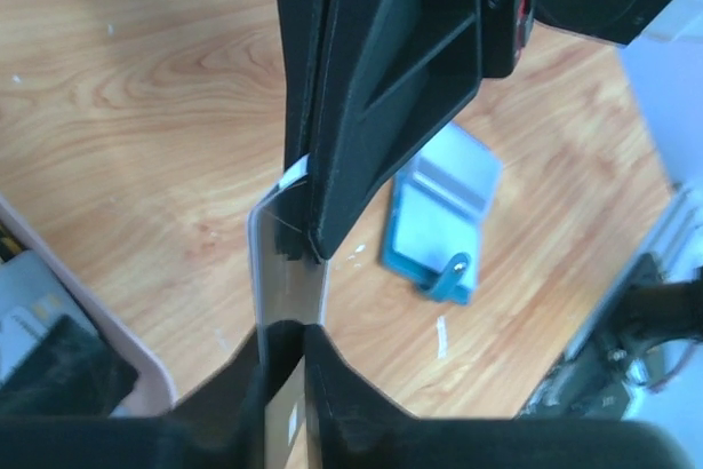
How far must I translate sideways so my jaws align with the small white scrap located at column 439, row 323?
Should be 0.120 metres right.
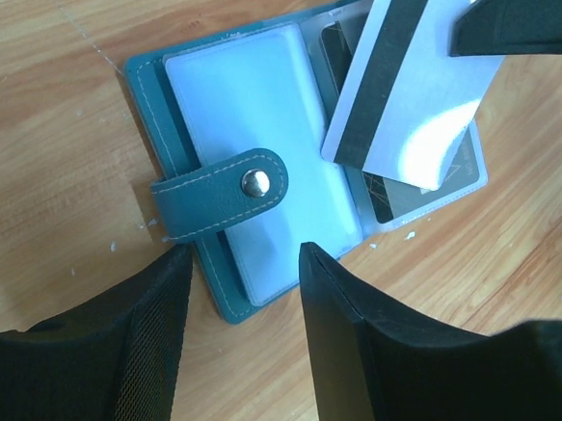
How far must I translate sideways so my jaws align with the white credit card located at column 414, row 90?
Should be 0.066 metres right.
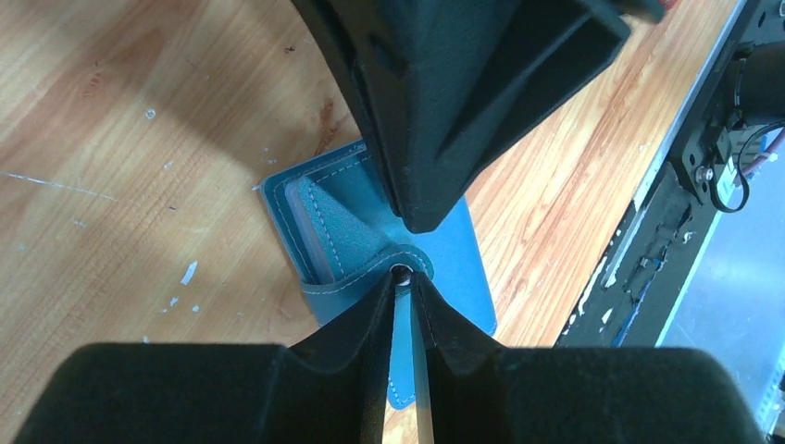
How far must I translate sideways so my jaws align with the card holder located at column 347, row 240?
Should be 0.018 metres left.
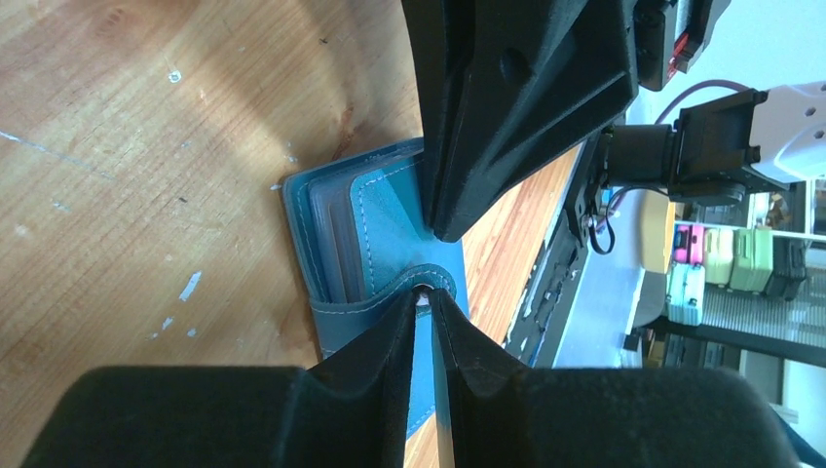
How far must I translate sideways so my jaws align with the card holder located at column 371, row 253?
Should be 0.015 metres left.
